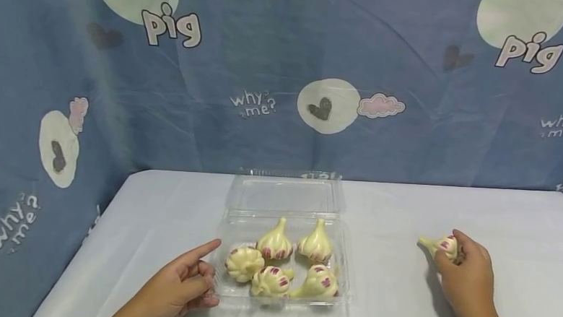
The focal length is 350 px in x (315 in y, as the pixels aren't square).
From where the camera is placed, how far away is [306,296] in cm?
52.7

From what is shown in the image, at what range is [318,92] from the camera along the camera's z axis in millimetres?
646

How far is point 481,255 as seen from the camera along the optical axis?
0.522 m

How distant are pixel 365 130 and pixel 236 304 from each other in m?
0.426

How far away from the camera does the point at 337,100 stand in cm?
65.7

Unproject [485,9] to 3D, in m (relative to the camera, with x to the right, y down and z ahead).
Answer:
(0.330, -0.268, 0.532)

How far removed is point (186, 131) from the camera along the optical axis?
740 millimetres

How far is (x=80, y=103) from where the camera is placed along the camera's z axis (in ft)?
2.134

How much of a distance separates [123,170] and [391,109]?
58.5 cm

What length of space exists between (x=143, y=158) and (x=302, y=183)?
347 mm

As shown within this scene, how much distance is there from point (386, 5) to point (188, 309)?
0.596m

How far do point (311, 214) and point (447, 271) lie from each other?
268 mm

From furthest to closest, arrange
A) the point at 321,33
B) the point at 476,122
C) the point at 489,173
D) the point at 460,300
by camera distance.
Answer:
1. the point at 489,173
2. the point at 476,122
3. the point at 321,33
4. the point at 460,300

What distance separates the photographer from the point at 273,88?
664mm

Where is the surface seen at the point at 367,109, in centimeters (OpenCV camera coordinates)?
(17.0, -10.7, 67.2)

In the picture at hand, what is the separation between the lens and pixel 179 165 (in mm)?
795

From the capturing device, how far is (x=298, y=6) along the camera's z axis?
1.830 feet

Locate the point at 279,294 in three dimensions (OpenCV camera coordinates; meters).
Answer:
(-0.002, 0.225, 0.524)

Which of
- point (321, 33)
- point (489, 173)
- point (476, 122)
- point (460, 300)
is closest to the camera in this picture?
point (460, 300)

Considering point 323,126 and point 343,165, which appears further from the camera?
point 343,165

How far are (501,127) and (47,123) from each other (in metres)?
0.777

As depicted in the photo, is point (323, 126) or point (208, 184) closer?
point (323, 126)
